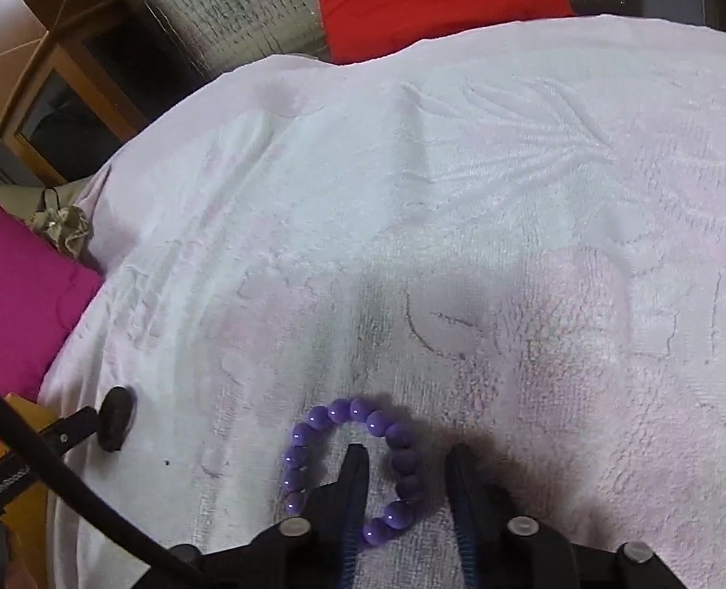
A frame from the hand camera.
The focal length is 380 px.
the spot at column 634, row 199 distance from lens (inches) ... 5
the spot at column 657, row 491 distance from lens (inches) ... 3
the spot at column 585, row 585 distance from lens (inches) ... 2
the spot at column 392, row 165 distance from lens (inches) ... 9
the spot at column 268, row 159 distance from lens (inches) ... 13
